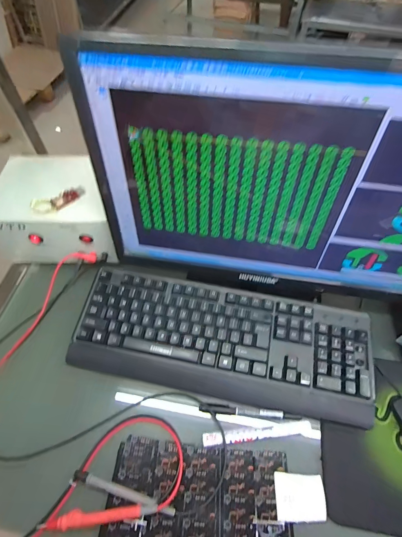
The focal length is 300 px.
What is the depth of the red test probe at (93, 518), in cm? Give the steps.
Edges: (46, 524), (156, 507)
True size ~ 12.8 cm
Apparent size = sqrt((156 - 46)**2 + (524 - 507)**2) = 111 px
Distance = focal length * true size / apparent size = 300 * 12.8 / 111 = 34.6 cm
